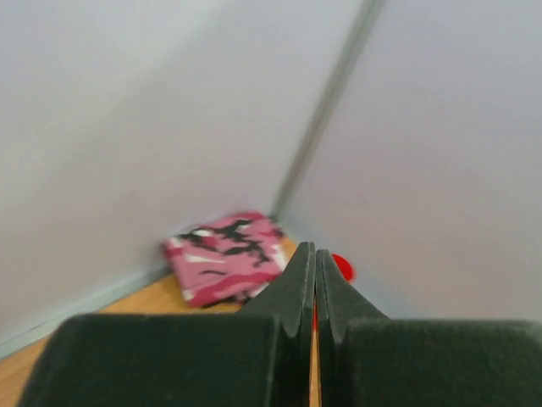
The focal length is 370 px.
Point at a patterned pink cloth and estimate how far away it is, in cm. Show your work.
Pixel: (225, 258)
Opposite edges: (177, 276), (279, 245)
Size in pixels = sqrt((279 - 177)**2 + (276 - 245)**2) = 107 px
Actual size ~ 23.5 cm
Depth = focal length * actual size / size in pixels = 370 * 23.5 / 107 = 81.3 cm
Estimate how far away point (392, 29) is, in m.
0.765
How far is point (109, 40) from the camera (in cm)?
41.9
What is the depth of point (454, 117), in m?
0.758
